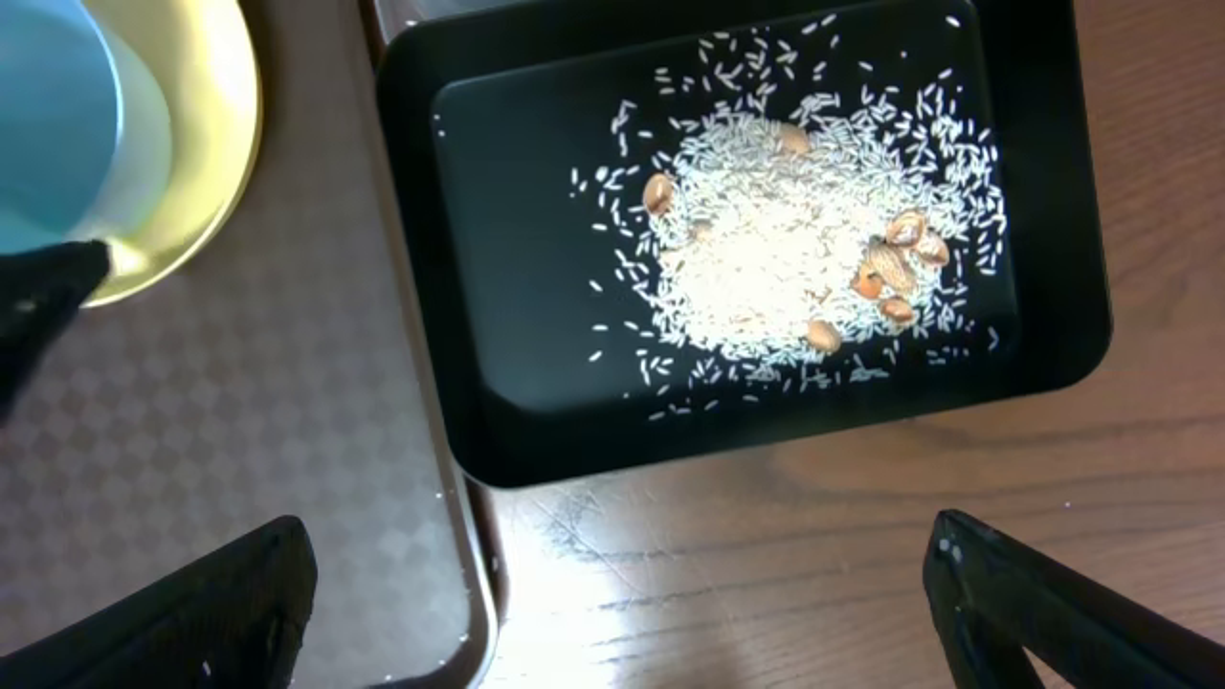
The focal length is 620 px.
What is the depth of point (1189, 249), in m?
0.285
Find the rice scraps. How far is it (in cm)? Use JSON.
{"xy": [785, 249], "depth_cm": 27.5}
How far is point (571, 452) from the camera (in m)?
0.282
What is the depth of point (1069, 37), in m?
0.240
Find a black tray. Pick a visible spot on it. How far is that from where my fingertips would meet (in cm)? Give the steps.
Where the fingertips would meet: at (605, 569), depth ≈ 9.5 cm
Black tray: at (498, 288), depth ≈ 28.4 cm
Forward = object depth − fingertip depth = 28.4 − 9.5 = 18.9 cm
Right of the fingertips ≈ -4.9 cm
Down from the fingertips ≈ -5.9 cm
Total distance = √(forward² + right² + down²) = √(18.9² + (-4.9)² + (-5.9)²) = 20.4 cm
